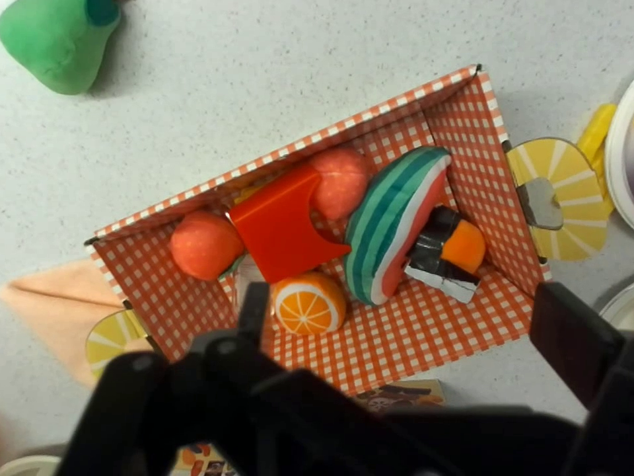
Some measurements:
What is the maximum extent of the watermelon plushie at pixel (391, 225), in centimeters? 12.7 cm
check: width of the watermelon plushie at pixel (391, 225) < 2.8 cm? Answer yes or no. No
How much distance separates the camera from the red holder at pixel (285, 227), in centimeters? 34.9 cm
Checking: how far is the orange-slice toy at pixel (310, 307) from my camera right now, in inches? 15.1 in
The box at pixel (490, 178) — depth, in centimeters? 31.5 cm
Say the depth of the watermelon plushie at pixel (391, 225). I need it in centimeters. 34.3 cm
